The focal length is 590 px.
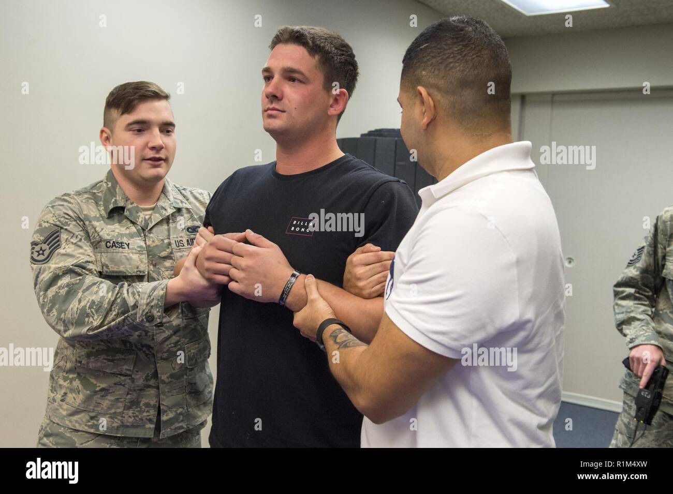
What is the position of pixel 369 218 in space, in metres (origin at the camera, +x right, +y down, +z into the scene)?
(0.07, -0.06, 1.31)

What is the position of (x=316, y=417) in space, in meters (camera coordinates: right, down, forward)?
(-0.04, 0.38, 1.30)

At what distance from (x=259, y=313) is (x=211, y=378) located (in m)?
0.53

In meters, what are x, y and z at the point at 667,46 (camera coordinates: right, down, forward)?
(2.24, -1.36, 3.99)

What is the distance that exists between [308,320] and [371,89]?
2649 millimetres

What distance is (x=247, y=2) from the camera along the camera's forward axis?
277 centimetres

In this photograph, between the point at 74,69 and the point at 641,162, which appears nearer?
the point at 74,69

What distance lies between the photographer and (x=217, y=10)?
2.63 metres

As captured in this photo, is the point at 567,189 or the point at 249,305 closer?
the point at 249,305

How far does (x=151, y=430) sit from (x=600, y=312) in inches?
150

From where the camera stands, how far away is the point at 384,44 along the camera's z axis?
3.63 m

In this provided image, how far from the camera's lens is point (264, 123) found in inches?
55.2

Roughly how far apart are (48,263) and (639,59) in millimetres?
4083

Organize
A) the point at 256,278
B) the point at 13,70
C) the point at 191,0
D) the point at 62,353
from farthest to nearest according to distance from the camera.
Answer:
1. the point at 191,0
2. the point at 13,70
3. the point at 62,353
4. the point at 256,278

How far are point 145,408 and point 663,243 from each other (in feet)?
5.73

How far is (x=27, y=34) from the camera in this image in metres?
1.99

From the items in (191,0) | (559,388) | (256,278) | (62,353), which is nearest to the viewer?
(559,388)

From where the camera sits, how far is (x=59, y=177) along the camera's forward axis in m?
2.14

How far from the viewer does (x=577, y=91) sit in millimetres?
4445

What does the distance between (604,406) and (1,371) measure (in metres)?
4.07

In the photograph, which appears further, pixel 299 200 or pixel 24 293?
pixel 24 293

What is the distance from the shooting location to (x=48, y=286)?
148cm

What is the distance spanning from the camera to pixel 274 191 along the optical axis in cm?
144
